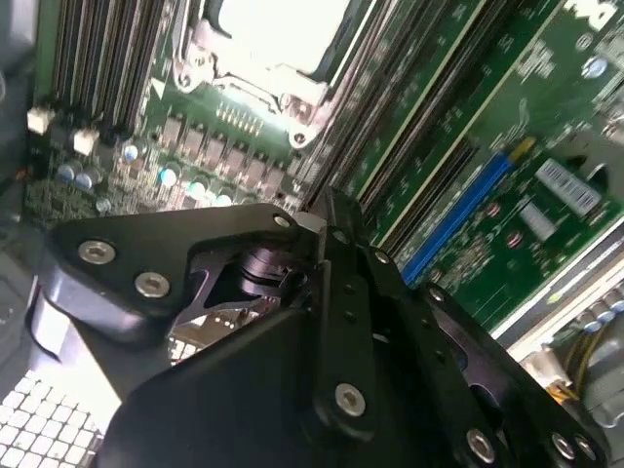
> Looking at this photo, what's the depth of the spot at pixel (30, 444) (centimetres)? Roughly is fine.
38 centimetres, roughly.
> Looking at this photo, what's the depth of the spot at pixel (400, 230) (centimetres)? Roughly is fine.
20 centimetres, roughly.
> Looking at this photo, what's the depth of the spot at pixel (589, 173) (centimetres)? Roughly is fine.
13 centimetres, roughly.
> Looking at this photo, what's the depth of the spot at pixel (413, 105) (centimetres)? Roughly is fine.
16 centimetres, roughly.
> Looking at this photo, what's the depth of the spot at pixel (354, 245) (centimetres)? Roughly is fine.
13 centimetres, roughly.
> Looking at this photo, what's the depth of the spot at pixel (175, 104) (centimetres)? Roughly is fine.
17 centimetres, roughly.
